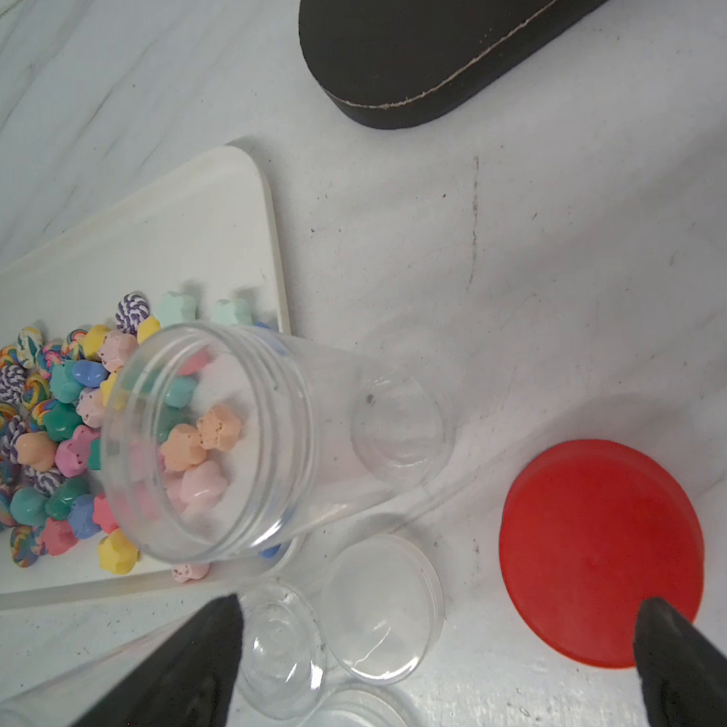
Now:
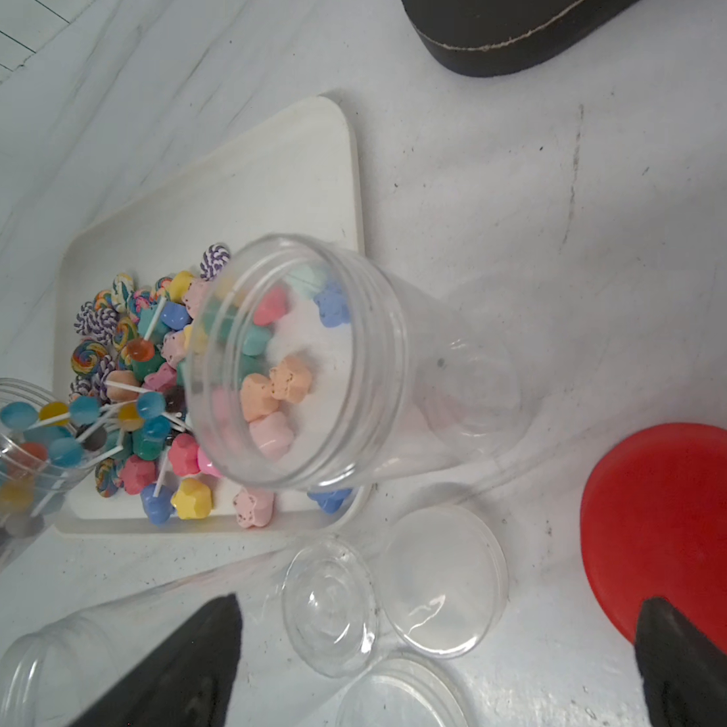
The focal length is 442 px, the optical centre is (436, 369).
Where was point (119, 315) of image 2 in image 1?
[28, 372]
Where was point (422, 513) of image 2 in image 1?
[359, 546]
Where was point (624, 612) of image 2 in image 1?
[540, 618]
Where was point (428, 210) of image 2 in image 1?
[345, 253]
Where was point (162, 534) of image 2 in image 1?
[90, 600]
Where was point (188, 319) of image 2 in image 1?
[106, 374]
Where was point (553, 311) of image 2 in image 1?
[466, 345]
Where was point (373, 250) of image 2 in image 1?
[294, 294]
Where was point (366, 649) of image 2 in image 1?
[315, 685]
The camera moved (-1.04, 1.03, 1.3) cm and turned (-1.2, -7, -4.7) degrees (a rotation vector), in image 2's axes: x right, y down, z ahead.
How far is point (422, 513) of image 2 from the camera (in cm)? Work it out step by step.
Match in image 1: (359, 546)
Lens distortion: small, but non-square pixels can throw off triangulation
Estimated depth ~ 19.7 cm
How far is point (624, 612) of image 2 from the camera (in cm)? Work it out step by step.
Match in image 1: (540, 618)
Lens distortion: small, but non-square pixels can throw off triangulation
Estimated depth ~ 13.7 cm
